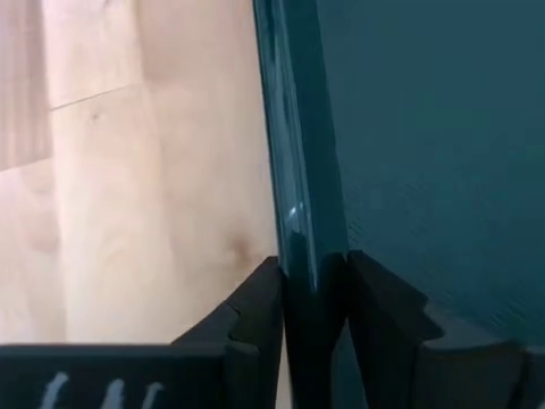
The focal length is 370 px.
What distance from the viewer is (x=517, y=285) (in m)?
0.12

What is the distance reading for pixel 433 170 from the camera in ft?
0.41

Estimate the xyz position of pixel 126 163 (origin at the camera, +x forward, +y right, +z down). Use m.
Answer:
(0.150, -0.060, -0.017)

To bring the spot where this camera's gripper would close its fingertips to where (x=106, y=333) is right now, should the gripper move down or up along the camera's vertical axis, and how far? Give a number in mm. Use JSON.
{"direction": "down", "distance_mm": 31}

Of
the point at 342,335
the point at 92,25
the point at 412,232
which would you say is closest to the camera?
the point at 342,335

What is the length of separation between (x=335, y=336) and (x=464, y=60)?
0.11 meters

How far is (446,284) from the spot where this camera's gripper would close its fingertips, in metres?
0.05

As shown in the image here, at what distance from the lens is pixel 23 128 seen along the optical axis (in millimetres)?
167

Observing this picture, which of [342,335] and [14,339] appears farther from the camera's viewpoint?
[14,339]

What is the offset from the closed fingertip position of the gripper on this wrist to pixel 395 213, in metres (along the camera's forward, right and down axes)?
(0.012, 0.030, -0.016)

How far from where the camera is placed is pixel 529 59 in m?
0.13

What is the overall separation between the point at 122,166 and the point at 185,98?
3.8cm

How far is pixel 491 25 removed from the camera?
0.13m

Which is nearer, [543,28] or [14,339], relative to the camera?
[543,28]

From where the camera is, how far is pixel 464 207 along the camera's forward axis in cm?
12.1

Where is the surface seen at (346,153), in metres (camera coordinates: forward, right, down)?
(0.127, 0.026, -0.018)

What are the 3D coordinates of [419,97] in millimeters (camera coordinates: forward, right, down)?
(129, 52, -38)

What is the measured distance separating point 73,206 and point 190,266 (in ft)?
0.20

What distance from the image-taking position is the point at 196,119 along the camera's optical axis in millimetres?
145

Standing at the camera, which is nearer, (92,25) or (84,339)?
(84,339)

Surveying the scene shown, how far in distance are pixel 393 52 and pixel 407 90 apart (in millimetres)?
15

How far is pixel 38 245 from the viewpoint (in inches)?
6.10

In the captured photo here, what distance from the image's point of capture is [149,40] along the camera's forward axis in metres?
0.16

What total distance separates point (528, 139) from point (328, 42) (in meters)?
0.08

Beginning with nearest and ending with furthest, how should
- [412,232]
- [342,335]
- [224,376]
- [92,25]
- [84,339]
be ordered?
[224,376] → [342,335] → [412,232] → [84,339] → [92,25]

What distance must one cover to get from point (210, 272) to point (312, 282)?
5.1 cm

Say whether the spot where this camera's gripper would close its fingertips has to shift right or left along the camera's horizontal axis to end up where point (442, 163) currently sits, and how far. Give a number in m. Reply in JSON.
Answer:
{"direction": "right", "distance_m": 0.047}
